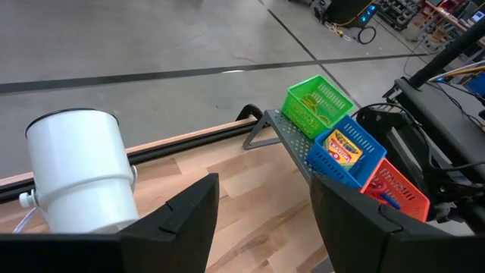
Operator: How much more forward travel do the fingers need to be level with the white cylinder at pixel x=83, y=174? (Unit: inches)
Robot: 5.8 inches
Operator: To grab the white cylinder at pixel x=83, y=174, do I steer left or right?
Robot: left
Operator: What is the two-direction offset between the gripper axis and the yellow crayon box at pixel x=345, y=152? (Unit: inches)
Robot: right: 7.3 inches; down: 5.2 inches
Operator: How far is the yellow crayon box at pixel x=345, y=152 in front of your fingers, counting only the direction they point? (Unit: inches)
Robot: 13.5 inches
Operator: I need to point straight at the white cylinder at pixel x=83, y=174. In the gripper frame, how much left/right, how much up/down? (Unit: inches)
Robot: left: 7.5 inches; down: 3.0 inches
